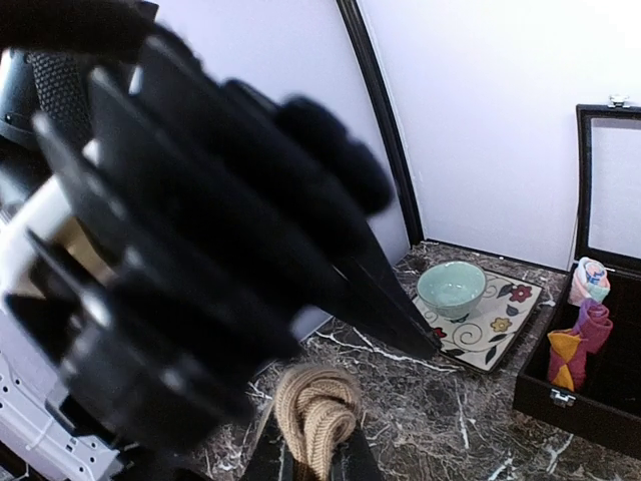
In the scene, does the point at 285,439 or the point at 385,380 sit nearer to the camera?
the point at 285,439

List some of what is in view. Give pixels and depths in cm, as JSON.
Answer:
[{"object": "plate", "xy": [491, 333], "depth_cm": 47.6}, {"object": "green bowl", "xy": [451, 288], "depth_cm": 55.8}, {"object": "tan socks", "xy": [317, 403], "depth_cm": 7.8}]

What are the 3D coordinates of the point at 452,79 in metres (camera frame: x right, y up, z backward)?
(0.258, 0.294, -0.544)

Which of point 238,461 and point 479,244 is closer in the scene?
point 238,461

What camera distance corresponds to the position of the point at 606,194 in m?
0.383

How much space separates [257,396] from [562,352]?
471mm

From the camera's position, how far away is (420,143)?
2.278 feet

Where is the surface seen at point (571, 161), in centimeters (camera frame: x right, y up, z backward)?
(42.1, 12.8, -43.5)

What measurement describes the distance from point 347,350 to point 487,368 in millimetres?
244

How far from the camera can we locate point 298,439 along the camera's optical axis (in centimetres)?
7.1

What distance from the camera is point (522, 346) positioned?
1.442 feet

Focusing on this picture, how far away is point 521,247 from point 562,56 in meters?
0.377

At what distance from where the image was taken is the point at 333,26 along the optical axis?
0.624 m

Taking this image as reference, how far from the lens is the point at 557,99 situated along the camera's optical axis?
0.405m

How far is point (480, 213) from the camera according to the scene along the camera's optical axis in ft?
2.141

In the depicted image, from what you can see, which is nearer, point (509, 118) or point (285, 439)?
point (285, 439)

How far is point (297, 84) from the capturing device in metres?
0.603

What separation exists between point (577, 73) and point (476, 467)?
551 mm
